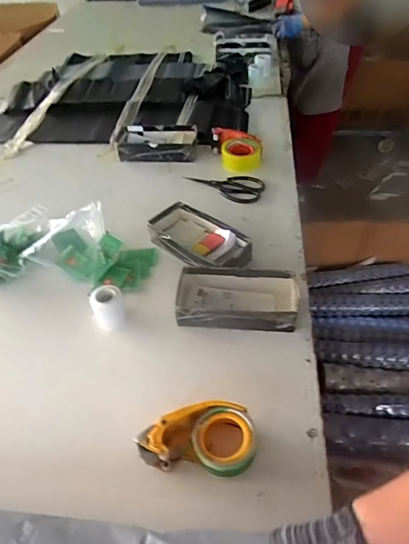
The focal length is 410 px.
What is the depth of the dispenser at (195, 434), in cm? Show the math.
Edges: (137, 436), (256, 448)
True size ≈ 16.7 cm
Size in pixels = √((256 - 137)² + (448 - 436)²) = 120 px
Depth = focal length × true size / size in pixels = 410 × 16.7 / 120 = 57.1 cm
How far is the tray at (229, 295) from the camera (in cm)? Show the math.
Edges: (175, 296), (299, 301)
True size ≈ 22.8 cm
Size in pixels = √((299 - 175)² + (301 - 296)²) = 124 px
Depth = focal length × true size / size in pixels = 410 × 22.8 / 124 = 75.4 cm
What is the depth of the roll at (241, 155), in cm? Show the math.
Edges: (221, 155), (262, 155)
True size ≈ 11.3 cm
Size in pixels = 262 - 221 = 41 px
Depth = focal length × true size / size in pixels = 410 × 11.3 / 41 = 113.0 cm
